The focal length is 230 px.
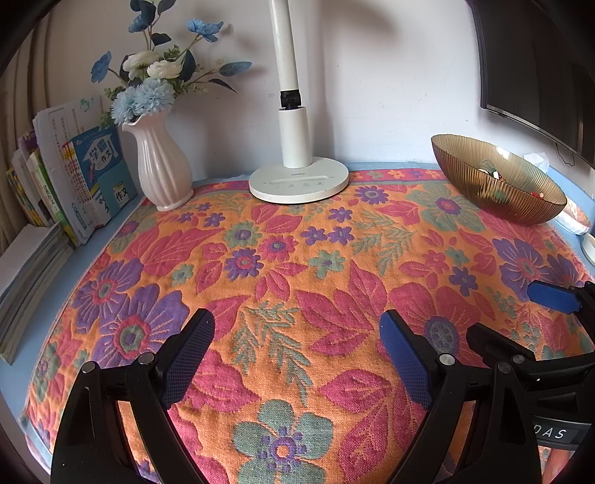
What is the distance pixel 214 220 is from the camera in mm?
284

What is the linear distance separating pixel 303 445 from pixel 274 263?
0.155 meters

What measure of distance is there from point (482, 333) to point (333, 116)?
16.51 inches

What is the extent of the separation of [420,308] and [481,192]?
0.187m

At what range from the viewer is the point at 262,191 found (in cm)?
30.7

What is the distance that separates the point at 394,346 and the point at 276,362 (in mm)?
80

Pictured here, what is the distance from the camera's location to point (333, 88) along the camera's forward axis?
34.5 centimetres

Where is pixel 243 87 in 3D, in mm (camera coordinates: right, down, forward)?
(-96, -299, 340)

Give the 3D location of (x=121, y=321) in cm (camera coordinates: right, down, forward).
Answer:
(-16.6, 7.0, 16.4)

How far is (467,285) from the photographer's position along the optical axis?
16.2 cm

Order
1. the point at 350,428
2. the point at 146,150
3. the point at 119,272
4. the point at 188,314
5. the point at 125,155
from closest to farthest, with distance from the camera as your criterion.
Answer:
1. the point at 350,428
2. the point at 188,314
3. the point at 119,272
4. the point at 146,150
5. the point at 125,155

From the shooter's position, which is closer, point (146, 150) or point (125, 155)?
point (146, 150)

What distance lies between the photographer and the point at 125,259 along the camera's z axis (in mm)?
240

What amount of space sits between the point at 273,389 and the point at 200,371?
0.054m

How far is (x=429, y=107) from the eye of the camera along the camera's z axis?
344mm

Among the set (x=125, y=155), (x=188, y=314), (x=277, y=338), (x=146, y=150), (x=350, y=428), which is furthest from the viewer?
(x=125, y=155)

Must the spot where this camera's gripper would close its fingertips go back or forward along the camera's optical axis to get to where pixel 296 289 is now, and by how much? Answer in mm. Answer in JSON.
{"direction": "forward", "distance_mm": 56}

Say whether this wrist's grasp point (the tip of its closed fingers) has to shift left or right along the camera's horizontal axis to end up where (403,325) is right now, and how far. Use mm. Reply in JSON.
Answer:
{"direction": "right", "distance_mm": 50}

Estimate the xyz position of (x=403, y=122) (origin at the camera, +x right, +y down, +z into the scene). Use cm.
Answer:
(22.2, -25.6, 37.5)

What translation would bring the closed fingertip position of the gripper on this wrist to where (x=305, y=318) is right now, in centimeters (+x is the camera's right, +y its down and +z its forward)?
(0.8, 1.6, 3.3)

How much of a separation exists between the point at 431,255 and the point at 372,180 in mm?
181

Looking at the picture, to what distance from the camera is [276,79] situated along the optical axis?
1.092 feet

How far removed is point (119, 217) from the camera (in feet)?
1.255

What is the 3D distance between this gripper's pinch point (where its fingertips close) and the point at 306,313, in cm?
4.0

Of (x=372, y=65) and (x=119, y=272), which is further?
(x=372, y=65)

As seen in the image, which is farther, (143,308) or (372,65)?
(372,65)

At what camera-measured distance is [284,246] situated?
23.1 cm
